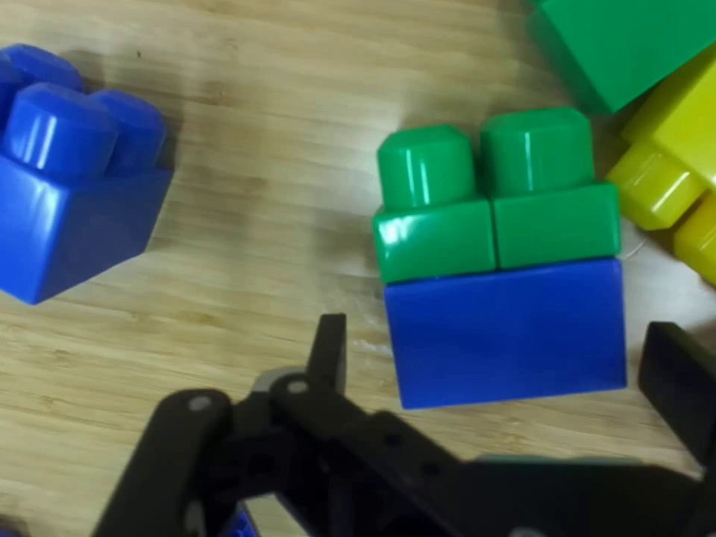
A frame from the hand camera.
Question: Any blue block in view? Yes or no?
Answer: yes

Question: Camera distance of pixel (705, 312), in cm? Number only.
Answer: 20.0

Question: Pixel (623, 144) closer than 10 centimetres to the lens? Yes or no?
Answer: no

